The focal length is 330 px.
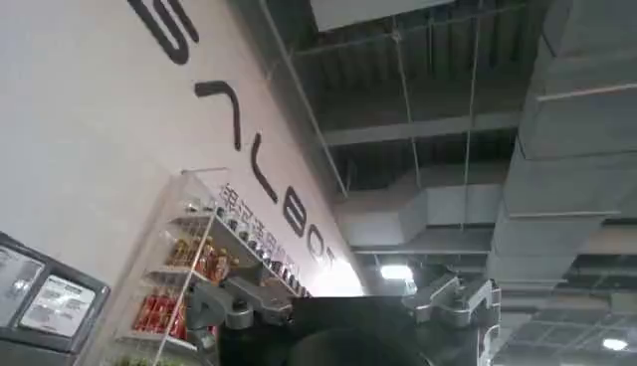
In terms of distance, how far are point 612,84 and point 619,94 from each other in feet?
0.305

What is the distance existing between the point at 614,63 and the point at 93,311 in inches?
96.24

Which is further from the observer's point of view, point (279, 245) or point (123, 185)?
point (279, 245)

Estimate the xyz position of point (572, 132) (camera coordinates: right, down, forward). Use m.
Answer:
(1.645, -0.360, 2.090)

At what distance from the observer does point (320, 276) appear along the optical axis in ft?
11.975

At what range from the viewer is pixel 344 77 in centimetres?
341.2

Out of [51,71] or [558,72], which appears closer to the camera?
[51,71]

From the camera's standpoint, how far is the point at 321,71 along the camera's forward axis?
3.416m

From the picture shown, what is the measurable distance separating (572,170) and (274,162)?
7.532 ft

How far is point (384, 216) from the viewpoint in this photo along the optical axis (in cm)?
369.2

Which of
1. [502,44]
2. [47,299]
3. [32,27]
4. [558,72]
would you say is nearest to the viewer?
[47,299]

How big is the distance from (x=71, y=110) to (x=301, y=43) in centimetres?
225.0

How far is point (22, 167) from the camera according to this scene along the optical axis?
1.207 meters

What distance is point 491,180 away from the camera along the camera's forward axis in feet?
10.649

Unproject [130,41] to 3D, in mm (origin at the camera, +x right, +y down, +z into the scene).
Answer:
(-962, -743, 1626)

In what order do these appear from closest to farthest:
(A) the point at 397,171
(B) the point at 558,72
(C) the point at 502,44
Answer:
(B) the point at 558,72 < (C) the point at 502,44 < (A) the point at 397,171

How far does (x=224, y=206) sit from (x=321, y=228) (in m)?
1.701

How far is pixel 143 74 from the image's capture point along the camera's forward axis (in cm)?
169.1

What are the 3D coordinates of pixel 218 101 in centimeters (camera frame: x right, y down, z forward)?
(-70.1, -58.9, 221.9)

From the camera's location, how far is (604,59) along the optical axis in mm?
1700

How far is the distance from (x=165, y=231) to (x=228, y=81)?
1177 millimetres

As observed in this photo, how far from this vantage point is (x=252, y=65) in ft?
8.506

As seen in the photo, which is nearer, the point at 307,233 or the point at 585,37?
the point at 585,37
